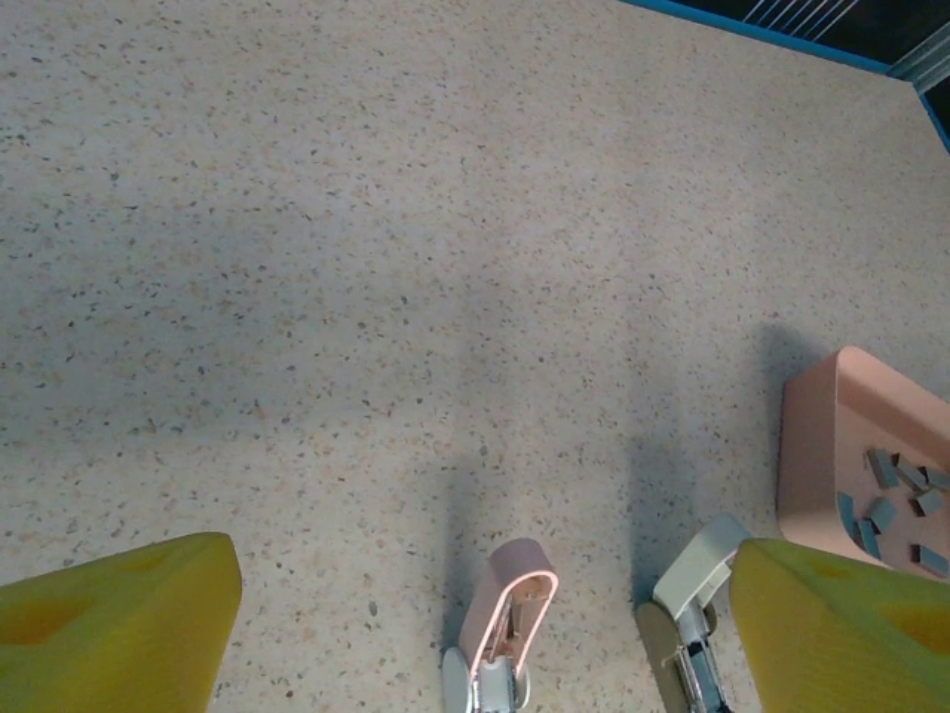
Ignoring sideways offset, the pink tray at (849, 404) is ahead of the fingertips along the gripper's axis by 270 mm.
The camera is separated from the pale pink mini stapler at (486, 679) by 220 mm.
To reach the pink tray at (849, 404), the hand has to go right.
